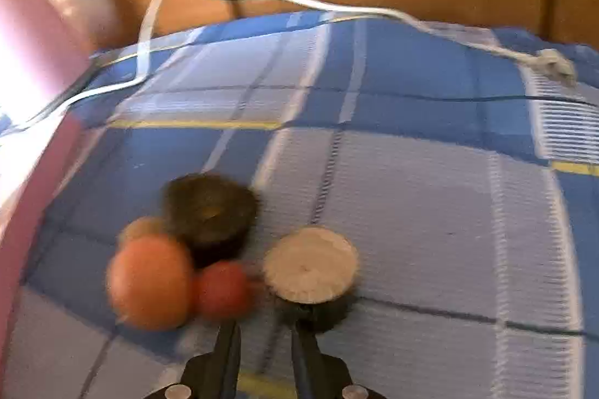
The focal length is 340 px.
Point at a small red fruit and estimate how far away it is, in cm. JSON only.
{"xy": [221, 289], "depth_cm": 12.6}
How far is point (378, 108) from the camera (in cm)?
19.8
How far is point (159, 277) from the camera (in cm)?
12.4
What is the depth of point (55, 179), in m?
0.234
